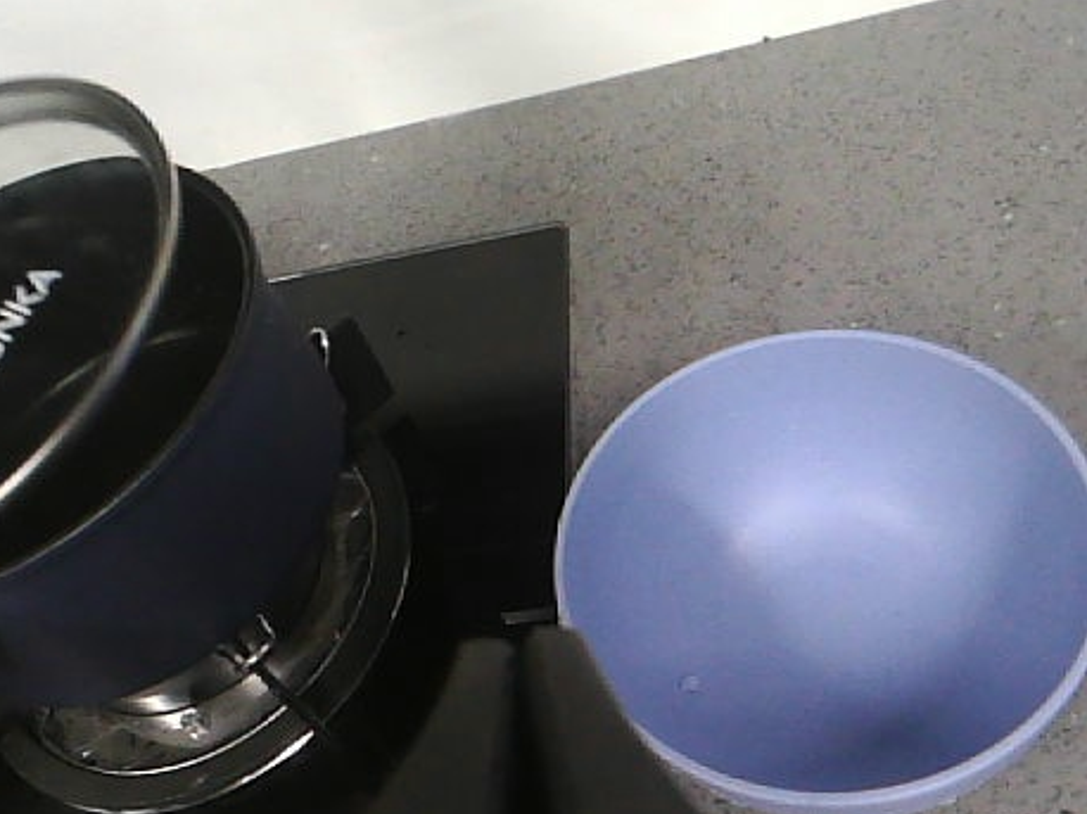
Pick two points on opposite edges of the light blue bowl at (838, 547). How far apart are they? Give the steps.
Real span ≈ 14.9 cm
Edge pixels: (701, 361), (988, 776)
Span in pixels = √((988 − 701)² + (776 − 361)²) = 505 px
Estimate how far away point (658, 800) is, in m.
0.082
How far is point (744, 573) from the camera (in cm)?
39.3
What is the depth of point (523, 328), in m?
0.502
